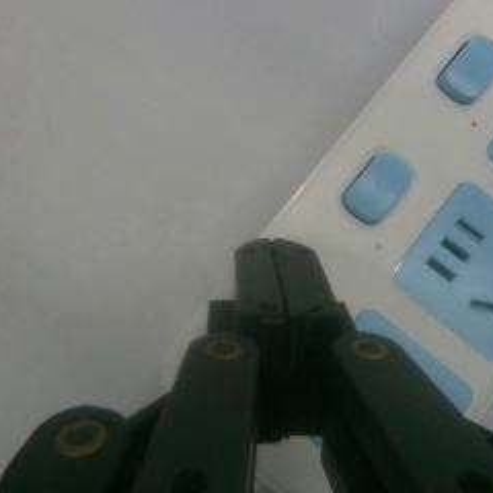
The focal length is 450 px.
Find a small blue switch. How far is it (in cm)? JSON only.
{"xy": [473, 68], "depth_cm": 11.7}
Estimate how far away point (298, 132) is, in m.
0.146
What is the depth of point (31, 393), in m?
0.135
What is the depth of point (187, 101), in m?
0.146
